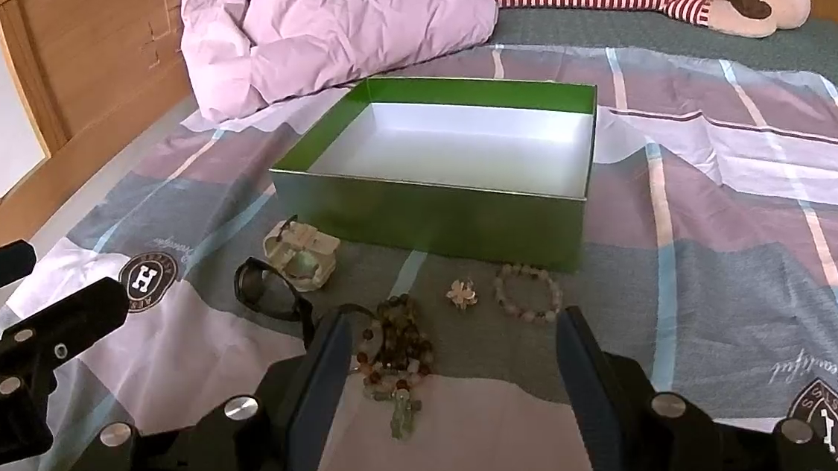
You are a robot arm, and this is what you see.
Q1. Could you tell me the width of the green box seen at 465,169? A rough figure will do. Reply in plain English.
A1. About 29 cm.

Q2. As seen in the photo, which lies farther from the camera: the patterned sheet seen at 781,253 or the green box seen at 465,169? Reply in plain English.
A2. The more distant is the green box.

